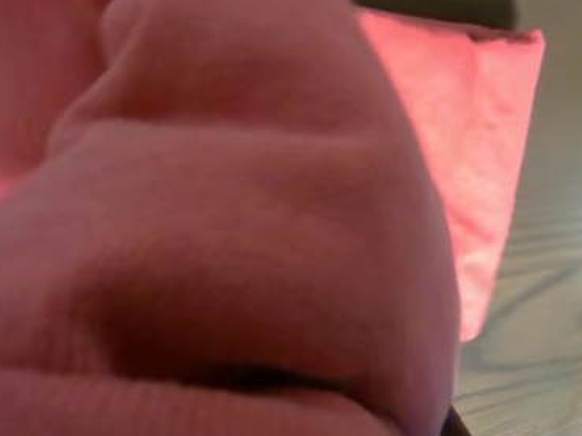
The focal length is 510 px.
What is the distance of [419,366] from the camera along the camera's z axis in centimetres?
8.0

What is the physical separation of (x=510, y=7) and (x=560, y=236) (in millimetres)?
137

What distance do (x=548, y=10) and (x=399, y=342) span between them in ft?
0.70

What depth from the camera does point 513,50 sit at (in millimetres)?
202

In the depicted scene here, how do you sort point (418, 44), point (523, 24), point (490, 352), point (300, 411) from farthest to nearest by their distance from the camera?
point (490, 352)
point (523, 24)
point (418, 44)
point (300, 411)

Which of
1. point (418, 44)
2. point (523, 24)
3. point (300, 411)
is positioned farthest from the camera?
point (523, 24)

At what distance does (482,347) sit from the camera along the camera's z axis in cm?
29.6

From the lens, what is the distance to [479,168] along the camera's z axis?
0.22m

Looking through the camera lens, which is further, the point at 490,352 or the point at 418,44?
the point at 490,352

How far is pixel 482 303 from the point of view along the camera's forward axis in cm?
25.4

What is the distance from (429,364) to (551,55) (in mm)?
212

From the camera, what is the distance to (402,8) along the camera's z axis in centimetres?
20.5

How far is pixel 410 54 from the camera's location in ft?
0.63

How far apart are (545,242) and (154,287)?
0.26m

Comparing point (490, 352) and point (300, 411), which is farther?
point (490, 352)

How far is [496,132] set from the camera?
0.22 meters

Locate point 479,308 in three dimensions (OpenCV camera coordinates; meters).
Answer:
(0.097, 0.047, 0.254)

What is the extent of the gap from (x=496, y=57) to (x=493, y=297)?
143mm

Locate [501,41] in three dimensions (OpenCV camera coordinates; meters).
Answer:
(0.087, -0.074, 0.199)

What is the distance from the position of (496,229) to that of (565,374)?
16.5 cm

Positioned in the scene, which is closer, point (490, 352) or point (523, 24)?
point (523, 24)

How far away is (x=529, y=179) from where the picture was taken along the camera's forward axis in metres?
0.26

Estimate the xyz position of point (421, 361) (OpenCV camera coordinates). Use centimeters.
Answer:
(2.1, 2.3, 8.0)
